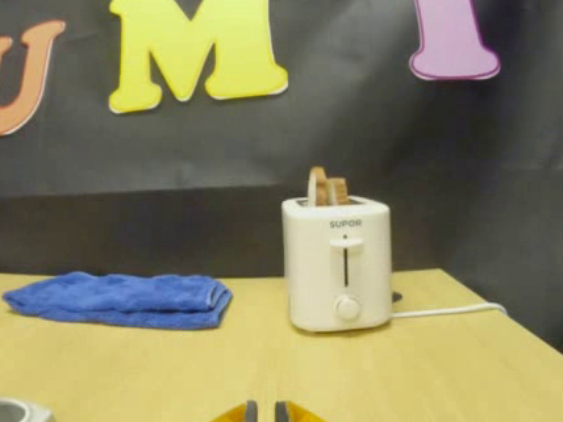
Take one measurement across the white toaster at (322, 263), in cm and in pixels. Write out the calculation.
Real size ≈ 12.8 cm
Edges: (284, 265), (391, 262)
Size in the image = √((391 − 284)² + (265 − 262)²) = 107 px
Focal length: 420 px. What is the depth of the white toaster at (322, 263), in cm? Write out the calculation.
Depth = focal length × real size ÷ size in the image = 420 × 12.8 ÷ 107 = 50.2 cm
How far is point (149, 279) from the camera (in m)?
0.669
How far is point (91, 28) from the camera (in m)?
0.753
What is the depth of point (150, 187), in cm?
74.9
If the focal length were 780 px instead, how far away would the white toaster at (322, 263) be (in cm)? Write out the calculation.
Depth = focal length × real size ÷ size in the image = 780 × 12.8 ÷ 107 = 93.3 cm
